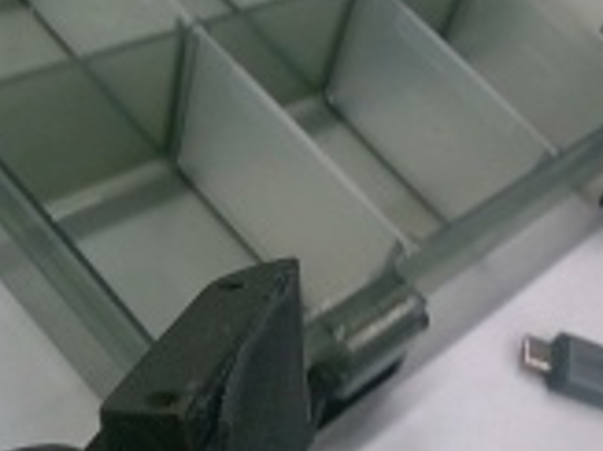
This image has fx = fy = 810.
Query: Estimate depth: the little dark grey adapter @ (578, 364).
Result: around 18.2 centimeters
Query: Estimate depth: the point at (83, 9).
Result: around 19.9 centimeters
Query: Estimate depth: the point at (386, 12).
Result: around 19.4 centimeters
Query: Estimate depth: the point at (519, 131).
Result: around 17.7 centimeters
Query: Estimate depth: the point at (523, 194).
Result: around 16.8 centimeters
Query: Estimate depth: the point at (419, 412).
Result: around 17.4 centimeters
